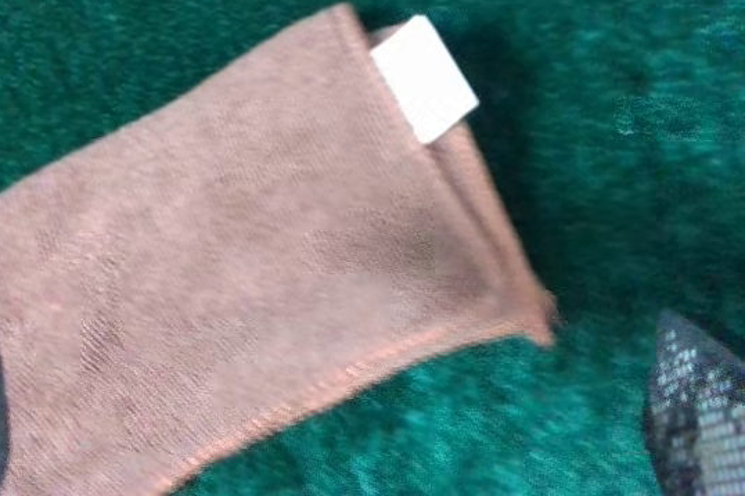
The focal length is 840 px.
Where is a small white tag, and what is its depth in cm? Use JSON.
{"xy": [435, 97], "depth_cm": 20.2}
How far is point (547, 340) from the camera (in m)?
0.235
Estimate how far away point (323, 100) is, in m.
0.210
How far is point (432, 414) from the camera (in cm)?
24.8
